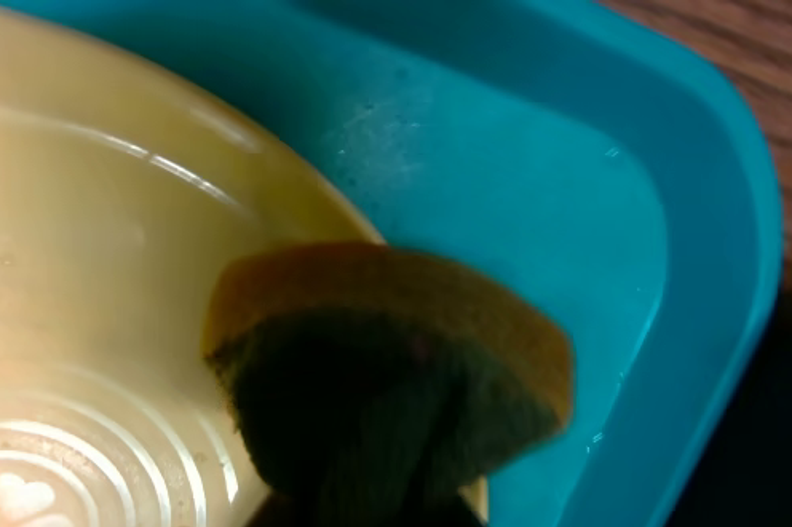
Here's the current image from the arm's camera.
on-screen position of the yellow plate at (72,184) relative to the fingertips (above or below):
Above
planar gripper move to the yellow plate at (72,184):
Left 5.0 cm and up 5.0 cm
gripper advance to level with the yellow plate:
1.5 cm
